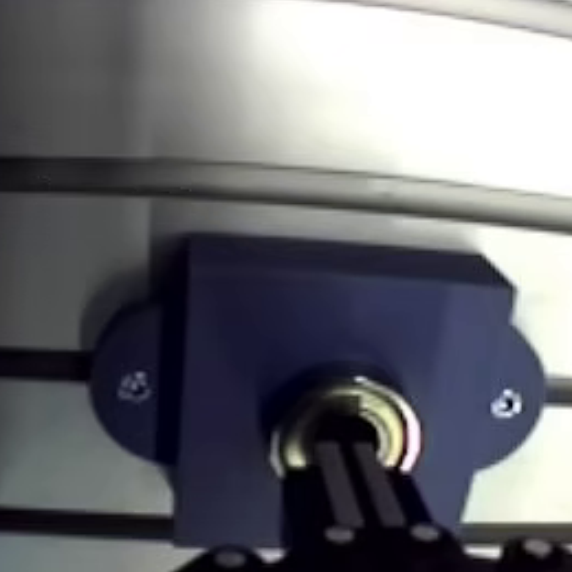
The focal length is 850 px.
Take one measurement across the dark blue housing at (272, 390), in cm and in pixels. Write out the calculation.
True size ≈ 11.8 cm
Endpoints: (91, 390), (546, 390)
Size in pixels = 546 - 91 = 455 px
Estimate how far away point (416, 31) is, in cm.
17.6
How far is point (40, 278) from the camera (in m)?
0.20
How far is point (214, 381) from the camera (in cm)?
18.9
